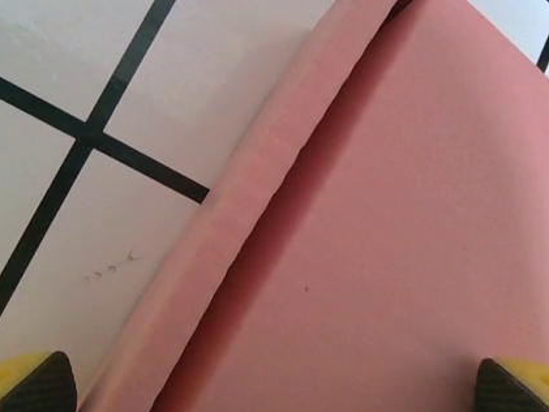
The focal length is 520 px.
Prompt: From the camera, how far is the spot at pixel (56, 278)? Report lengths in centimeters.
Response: 10.6 cm

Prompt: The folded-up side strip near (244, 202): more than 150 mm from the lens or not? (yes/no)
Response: No

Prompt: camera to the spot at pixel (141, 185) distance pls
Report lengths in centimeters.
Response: 11.2 cm

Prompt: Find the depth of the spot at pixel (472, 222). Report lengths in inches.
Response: 3.7 in

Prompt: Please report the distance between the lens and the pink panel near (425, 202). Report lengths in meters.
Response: 0.090 m

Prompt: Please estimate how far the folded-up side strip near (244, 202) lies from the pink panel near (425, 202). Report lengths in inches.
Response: 1.3 in

